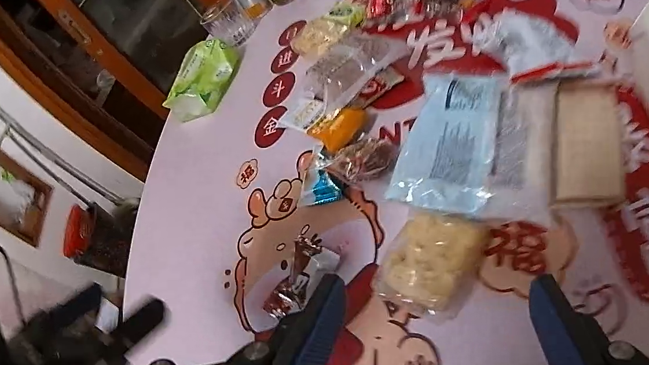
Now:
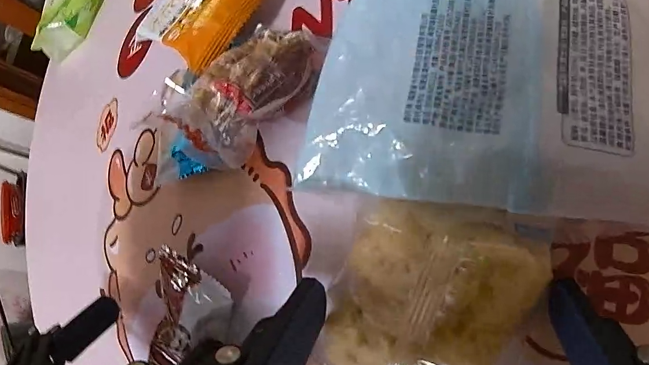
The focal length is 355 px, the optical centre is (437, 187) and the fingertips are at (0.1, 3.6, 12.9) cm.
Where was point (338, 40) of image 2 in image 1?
[404, 148]
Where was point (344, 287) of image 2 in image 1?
[398, 250]
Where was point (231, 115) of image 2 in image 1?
[356, 172]
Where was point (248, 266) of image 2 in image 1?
[348, 248]
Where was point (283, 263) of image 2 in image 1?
[368, 246]
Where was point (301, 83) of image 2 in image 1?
[386, 164]
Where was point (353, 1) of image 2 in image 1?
[411, 131]
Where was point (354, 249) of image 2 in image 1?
[405, 232]
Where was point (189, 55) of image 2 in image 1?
[328, 144]
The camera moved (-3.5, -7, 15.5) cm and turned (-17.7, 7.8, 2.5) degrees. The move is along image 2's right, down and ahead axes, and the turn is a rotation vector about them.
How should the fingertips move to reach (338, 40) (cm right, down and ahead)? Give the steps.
Match in image 1: (404, 148)
Lens distortion: too large to triangulate
Depth ≈ 11.0 cm
Right of the camera ≈ -3.3 cm
Down from the camera ≈ -5.0 cm
Offset = (right, down, depth) - fingertips = (-3.3, -5.0, 11.0) - (0.1, 3.6, 12.9) = (-3.4, -8.6, -1.9) cm
Is that point where the fingertips would close? no
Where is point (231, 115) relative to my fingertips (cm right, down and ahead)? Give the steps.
Match in image 1: (356, 172)
Lens distortion: too large to triangulate
Depth ≈ 11.3 cm
Right of the camera ≈ -7.6 cm
Down from the camera ≈ -2.7 cm
Offset = (right, down, depth) - fingertips = (-7.6, -2.7, 11.3) - (0.1, 3.6, 12.9) = (-7.7, -6.3, -1.6) cm
Is that point where the fingertips would close? no
